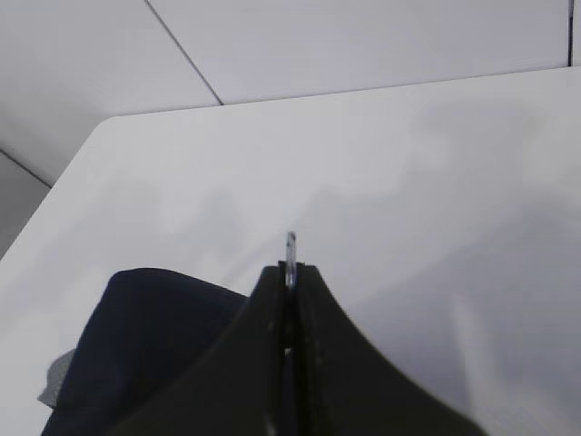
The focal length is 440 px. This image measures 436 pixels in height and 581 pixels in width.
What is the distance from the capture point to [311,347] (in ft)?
0.26

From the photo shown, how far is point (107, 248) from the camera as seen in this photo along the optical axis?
542 mm

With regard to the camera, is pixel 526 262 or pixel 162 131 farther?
pixel 162 131

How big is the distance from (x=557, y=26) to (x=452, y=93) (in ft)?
0.33

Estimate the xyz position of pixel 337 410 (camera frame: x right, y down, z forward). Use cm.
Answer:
(0.6, 2.8, 6.1)

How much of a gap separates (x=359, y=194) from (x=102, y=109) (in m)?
0.51

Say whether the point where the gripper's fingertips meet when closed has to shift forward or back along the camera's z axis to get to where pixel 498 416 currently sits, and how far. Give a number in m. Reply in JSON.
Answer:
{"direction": "forward", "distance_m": 0.155}

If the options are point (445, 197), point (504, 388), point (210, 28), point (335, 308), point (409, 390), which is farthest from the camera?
point (210, 28)

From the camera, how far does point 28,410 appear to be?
43.8 centimetres

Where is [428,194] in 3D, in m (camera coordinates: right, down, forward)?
(0.118, -0.006, 0.387)

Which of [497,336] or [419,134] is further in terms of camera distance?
[419,134]

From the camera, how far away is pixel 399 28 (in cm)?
43.1

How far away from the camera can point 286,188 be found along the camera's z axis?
468mm

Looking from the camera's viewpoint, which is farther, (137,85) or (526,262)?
(137,85)

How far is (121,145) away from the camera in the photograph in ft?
2.21

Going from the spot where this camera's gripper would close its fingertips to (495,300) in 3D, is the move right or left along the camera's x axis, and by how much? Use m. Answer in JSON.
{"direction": "right", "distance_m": 0.143}

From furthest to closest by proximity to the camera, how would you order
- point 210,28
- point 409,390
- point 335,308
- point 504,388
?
point 210,28 > point 504,388 > point 335,308 > point 409,390

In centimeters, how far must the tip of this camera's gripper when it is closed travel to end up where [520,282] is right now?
25.3

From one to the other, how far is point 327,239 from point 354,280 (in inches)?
2.03

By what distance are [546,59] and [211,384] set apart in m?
0.45

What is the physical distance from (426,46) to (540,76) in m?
0.11

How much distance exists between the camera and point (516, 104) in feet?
1.31

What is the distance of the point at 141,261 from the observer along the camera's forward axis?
50.3cm

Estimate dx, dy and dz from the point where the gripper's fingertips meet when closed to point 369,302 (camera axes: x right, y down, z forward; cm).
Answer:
(6.2, 5.6, 23.5)

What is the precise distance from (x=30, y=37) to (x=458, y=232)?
633 mm

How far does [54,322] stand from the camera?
1.634 ft

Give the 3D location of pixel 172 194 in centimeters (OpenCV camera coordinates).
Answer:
(-14.8, -0.8, 54.9)
